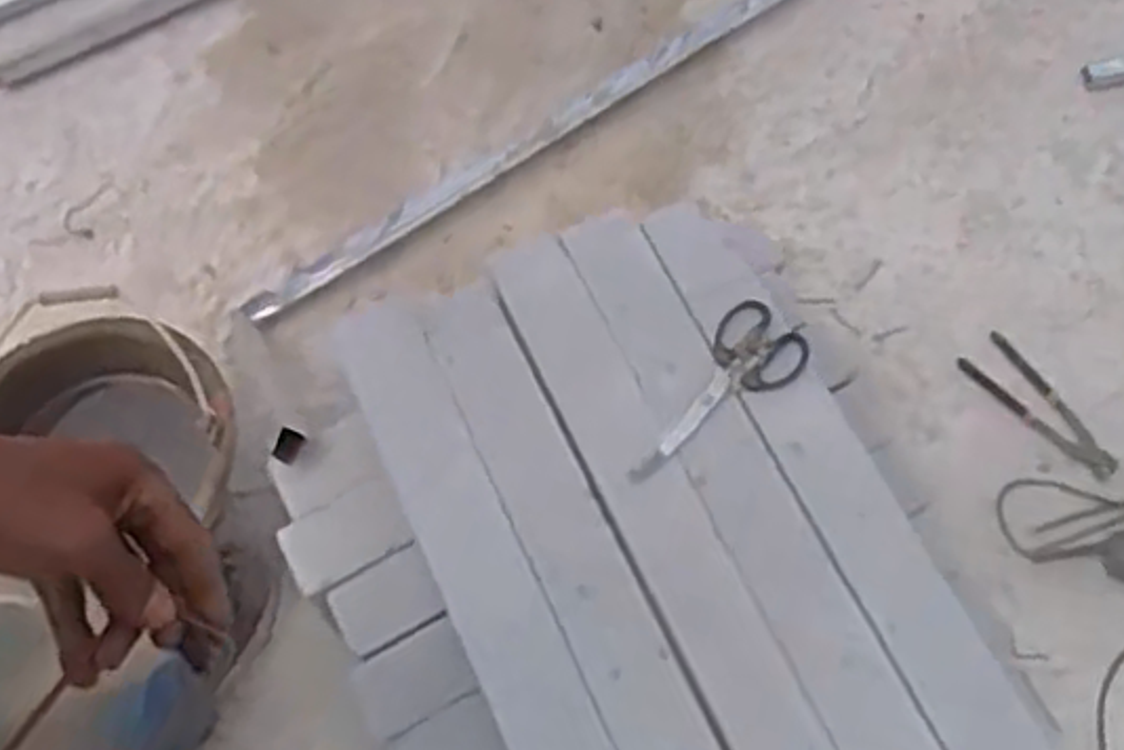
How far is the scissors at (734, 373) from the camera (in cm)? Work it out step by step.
Edges: (751, 298), (641, 480)
Real size across the view ≈ 19.0 cm
Apparent size = sqrt((751 - 641)^2 + (480 - 298)^2) = 213 px
Focal length ≈ 1210 px
Depth = focal length * real size / apparent size = 1210 * 19.0 / 213 = 107.9 cm
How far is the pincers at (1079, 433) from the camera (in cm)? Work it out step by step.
Edges: (963, 357), (1107, 478)
Real size across the view ≈ 23.7 cm
Apparent size = sqrt((1107 - 963)^2 + (478 - 357)^2) = 188 px
Depth = focal length * real size / apparent size = 1210 * 23.7 / 188 = 152.5 cm
